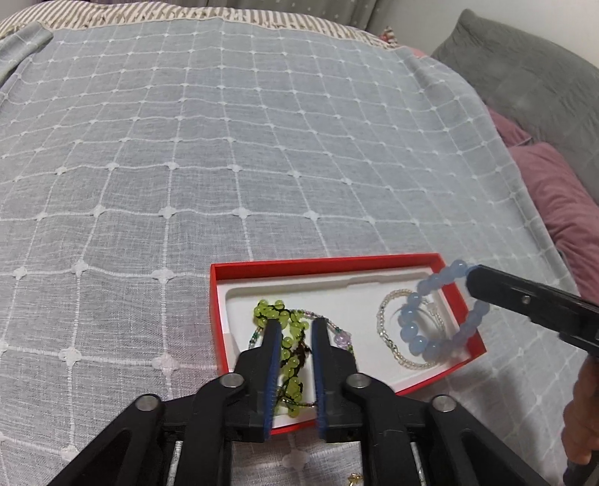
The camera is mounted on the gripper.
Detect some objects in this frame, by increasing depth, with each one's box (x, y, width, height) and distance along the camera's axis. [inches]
- gold jewelry piece: [348, 473, 16, 13]; 5.3 in
- red box: [210, 253, 276, 181]; 5.8 in
- pink pillow: [487, 107, 45, 41]; 27.6 in

